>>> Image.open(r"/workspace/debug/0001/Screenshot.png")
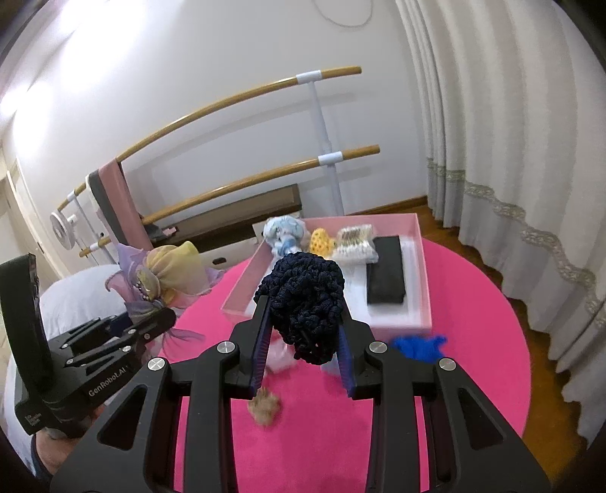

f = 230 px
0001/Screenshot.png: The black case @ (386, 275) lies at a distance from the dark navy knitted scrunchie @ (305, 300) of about 23.6 centimetres.
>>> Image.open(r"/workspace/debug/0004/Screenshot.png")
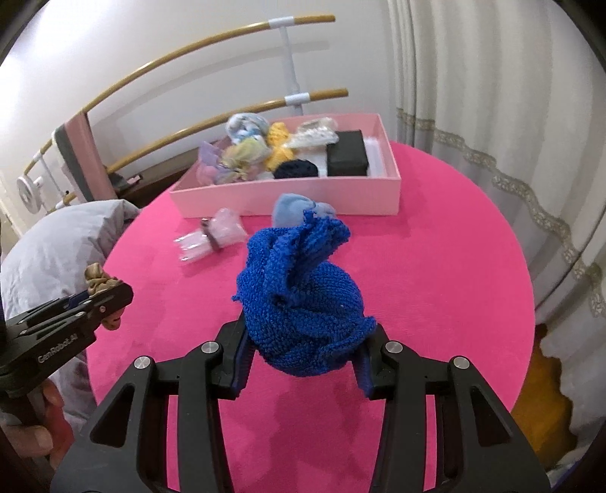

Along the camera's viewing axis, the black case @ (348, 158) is 27.5 centimetres out.
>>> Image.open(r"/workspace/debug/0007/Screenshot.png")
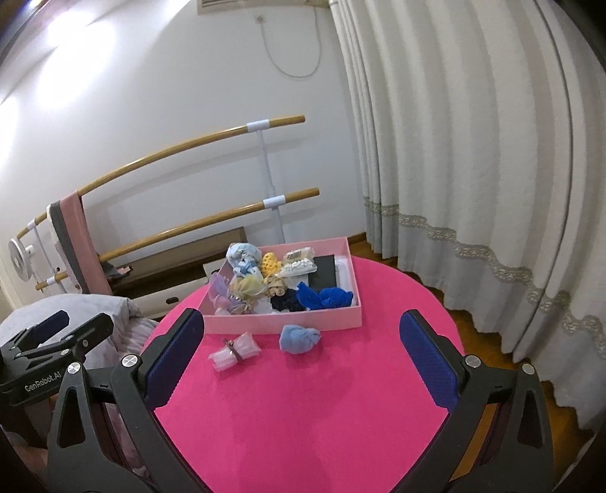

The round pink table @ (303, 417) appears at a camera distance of 23.1 centimetres.
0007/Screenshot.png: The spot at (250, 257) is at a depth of 47.6 centimetres.
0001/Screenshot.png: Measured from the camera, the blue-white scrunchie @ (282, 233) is 39.8 centimetres away.
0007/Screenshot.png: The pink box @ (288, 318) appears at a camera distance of 34.5 centimetres.
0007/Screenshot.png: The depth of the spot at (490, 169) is 68.8 centimetres.
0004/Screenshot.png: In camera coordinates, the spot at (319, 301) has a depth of 8.8 centimetres.
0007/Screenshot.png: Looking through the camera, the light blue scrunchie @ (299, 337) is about 30.6 centimetres away.
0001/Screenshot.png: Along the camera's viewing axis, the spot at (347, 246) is 36.2 centimetres out.
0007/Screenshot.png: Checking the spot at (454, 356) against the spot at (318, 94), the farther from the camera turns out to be the spot at (318, 94).
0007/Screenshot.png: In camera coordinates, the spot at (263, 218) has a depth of 171.3 centimetres.
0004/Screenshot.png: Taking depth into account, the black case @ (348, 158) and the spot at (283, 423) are 28.1 centimetres apart.
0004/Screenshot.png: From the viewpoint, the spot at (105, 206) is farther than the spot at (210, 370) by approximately 47.0 centimetres.
